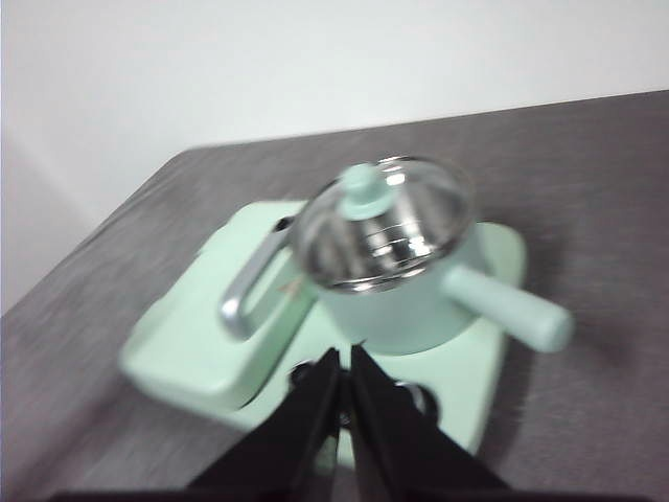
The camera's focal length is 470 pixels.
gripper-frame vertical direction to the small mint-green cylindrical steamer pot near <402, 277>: Down.
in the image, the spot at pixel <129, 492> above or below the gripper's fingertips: Below.
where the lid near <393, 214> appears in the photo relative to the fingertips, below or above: Above.
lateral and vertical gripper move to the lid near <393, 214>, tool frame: 41 mm right; 41 mm down.
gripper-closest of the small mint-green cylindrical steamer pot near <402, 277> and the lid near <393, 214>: The small mint-green cylindrical steamer pot.
